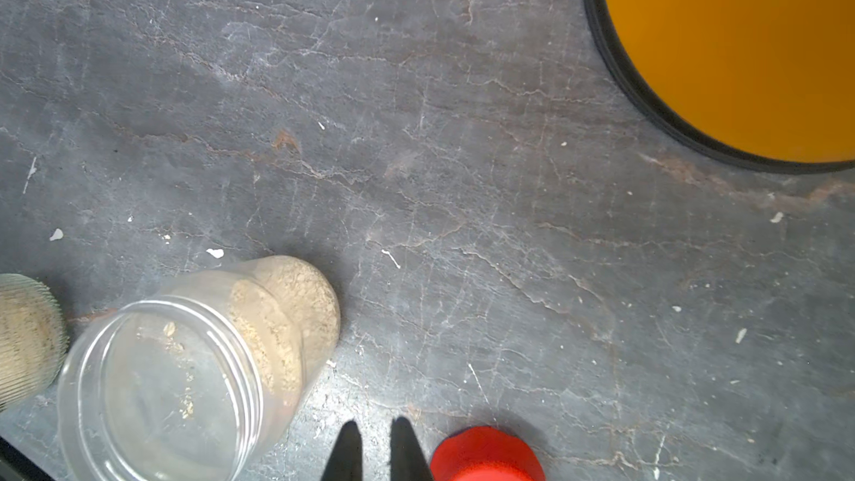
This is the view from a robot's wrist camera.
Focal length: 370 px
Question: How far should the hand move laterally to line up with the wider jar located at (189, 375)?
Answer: Left: 2.4 inches

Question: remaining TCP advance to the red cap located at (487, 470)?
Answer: 2.3 inches

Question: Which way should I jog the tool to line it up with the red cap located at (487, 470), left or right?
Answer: Right

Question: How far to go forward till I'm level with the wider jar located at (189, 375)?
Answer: 0.9 inches

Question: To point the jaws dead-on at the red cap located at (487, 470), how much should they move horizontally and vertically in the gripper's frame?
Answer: Right: 2.3 inches, down: 4.3 inches

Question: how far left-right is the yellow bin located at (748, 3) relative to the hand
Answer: Right: 7.8 inches

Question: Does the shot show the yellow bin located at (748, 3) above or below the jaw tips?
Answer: Above

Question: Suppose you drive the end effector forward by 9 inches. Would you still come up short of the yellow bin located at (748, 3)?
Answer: No

